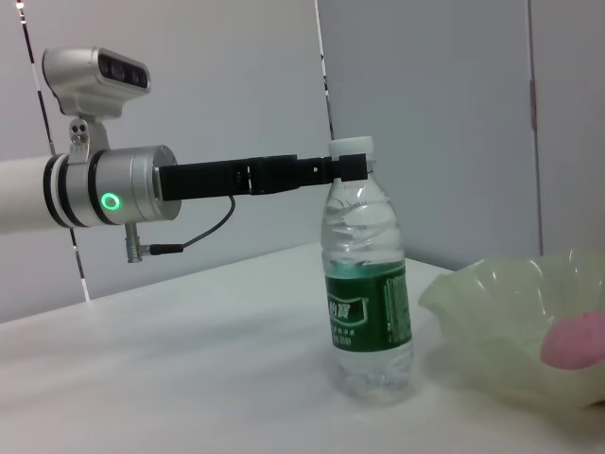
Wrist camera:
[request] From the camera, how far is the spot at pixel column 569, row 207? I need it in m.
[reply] 0.540 m
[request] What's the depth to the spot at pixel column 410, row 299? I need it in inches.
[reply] 24.5 in
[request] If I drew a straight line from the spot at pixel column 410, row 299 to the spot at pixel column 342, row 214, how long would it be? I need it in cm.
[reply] 24.4 cm
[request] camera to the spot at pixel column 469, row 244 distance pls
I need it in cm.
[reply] 67.4 cm
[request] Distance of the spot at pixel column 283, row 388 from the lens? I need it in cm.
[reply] 46.0 cm
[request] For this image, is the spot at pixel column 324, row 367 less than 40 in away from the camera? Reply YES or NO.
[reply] YES
